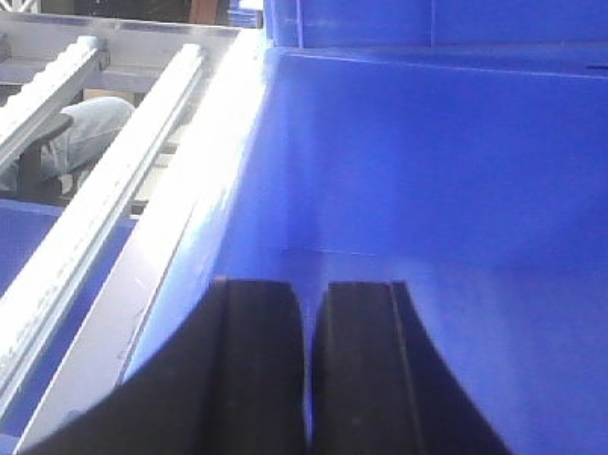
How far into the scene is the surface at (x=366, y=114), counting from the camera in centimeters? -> 55
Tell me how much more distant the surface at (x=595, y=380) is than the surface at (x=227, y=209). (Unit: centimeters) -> 16
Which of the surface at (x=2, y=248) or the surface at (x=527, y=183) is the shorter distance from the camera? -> surface at (x=527, y=183)
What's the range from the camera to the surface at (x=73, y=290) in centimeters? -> 60
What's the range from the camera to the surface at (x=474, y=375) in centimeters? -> 51
